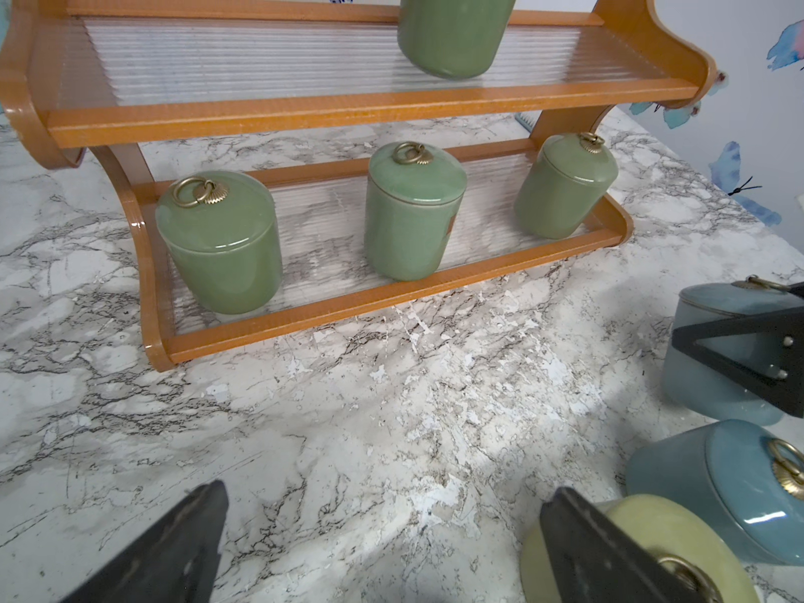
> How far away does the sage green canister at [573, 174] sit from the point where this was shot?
31.5 centimeters
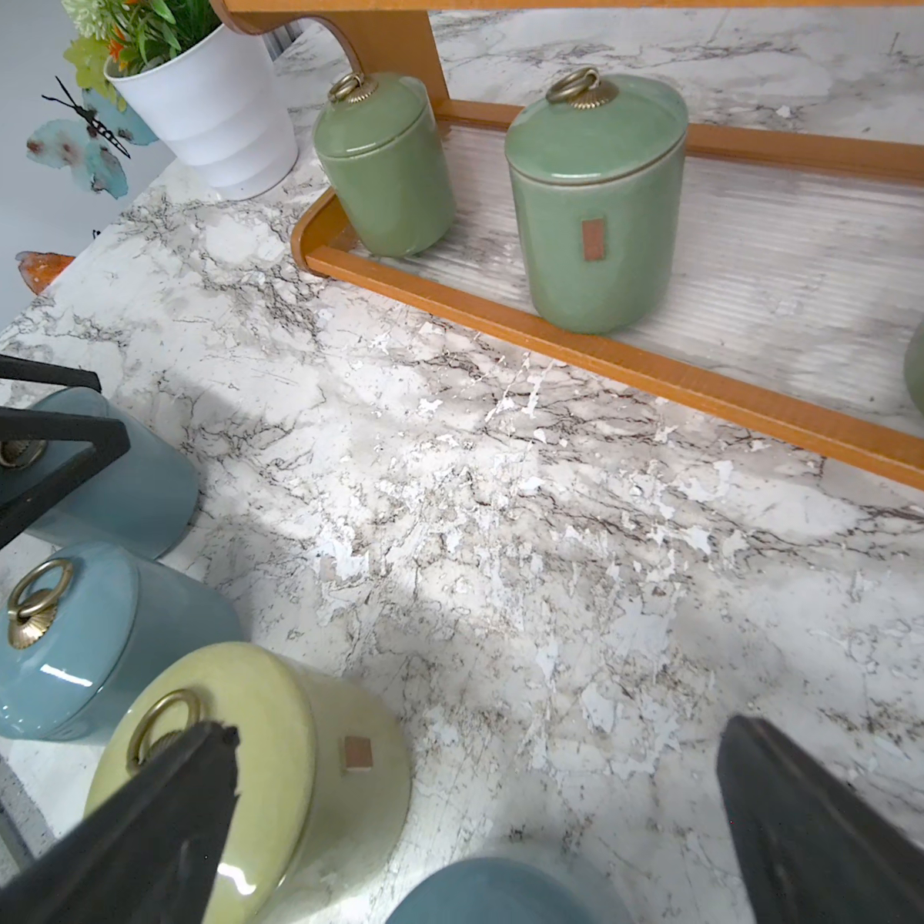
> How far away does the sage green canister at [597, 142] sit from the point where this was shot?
21.2 centimeters
